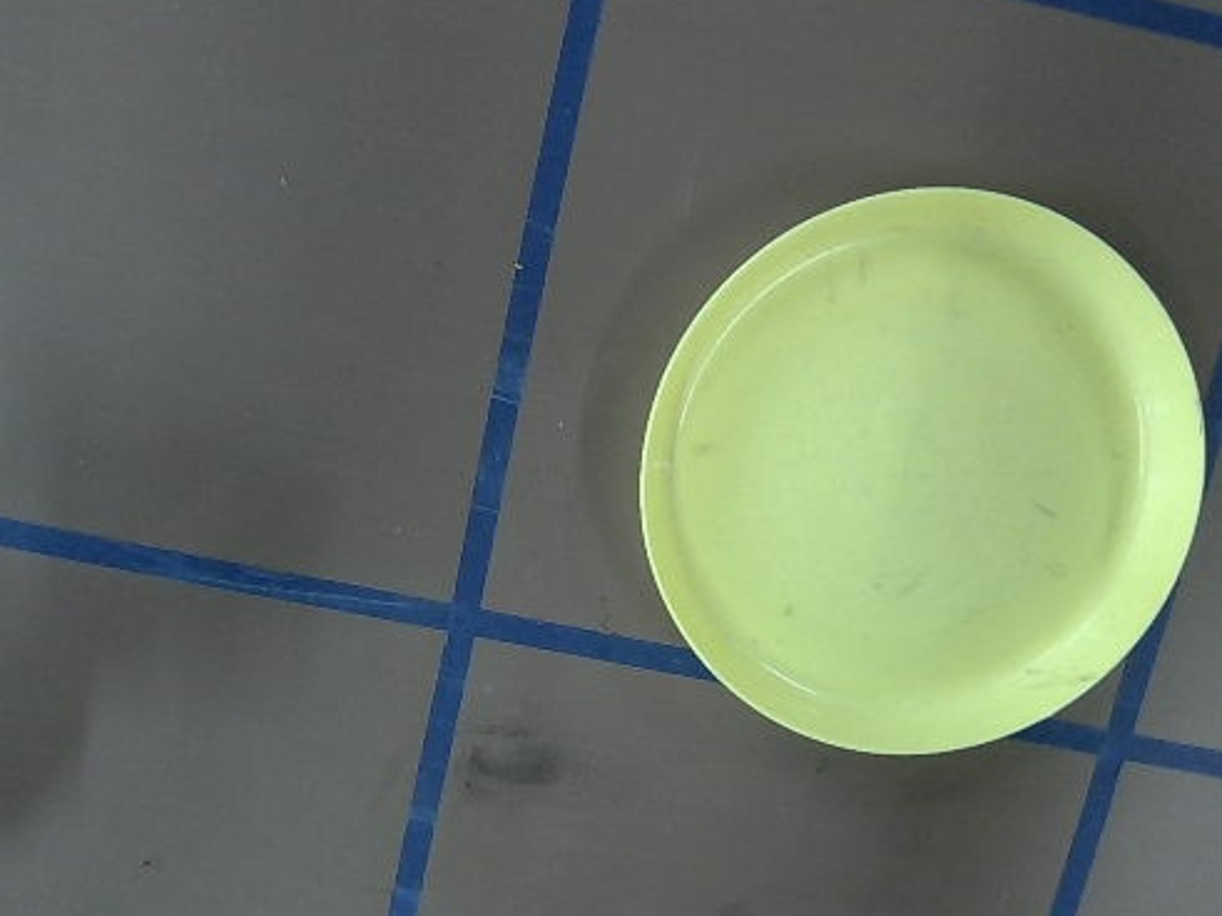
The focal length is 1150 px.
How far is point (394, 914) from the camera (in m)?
0.416
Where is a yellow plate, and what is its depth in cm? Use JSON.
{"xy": [927, 466], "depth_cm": 38.8}
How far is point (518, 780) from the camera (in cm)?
40.8
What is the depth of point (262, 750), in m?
0.403
